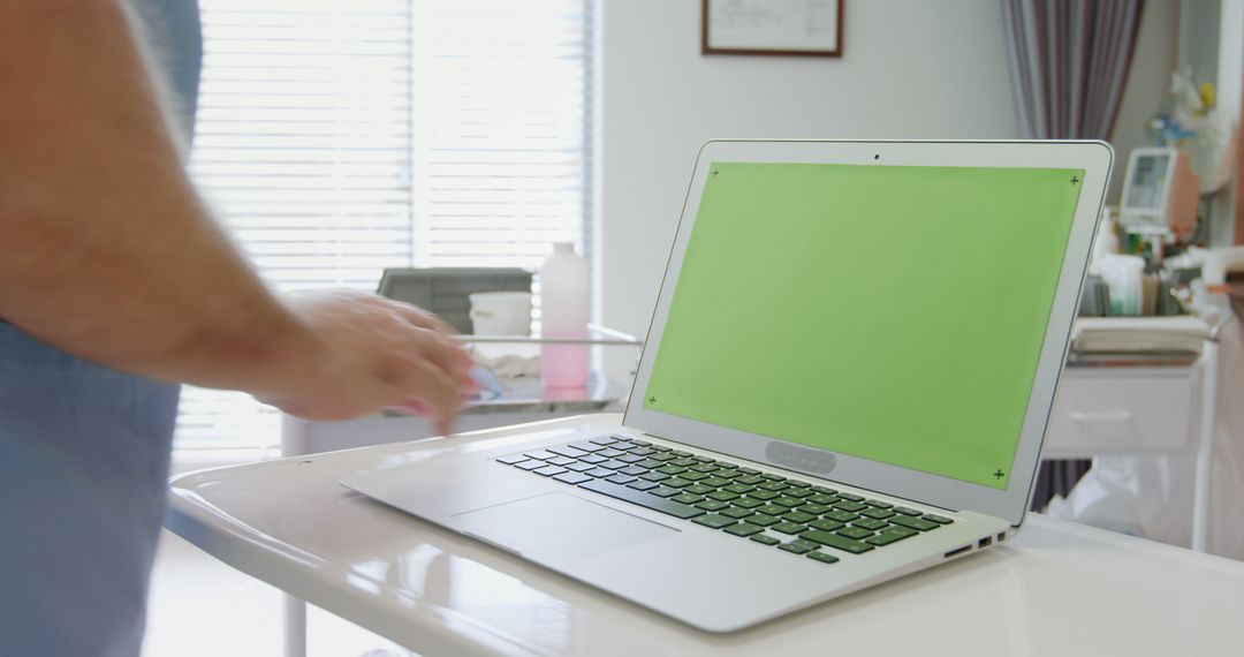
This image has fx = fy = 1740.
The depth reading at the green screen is 105.8 cm.
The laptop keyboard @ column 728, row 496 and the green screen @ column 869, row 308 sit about 15.9 cm from each other.
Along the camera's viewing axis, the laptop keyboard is 98.2 cm out.
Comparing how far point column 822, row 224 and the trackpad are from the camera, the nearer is the trackpad.
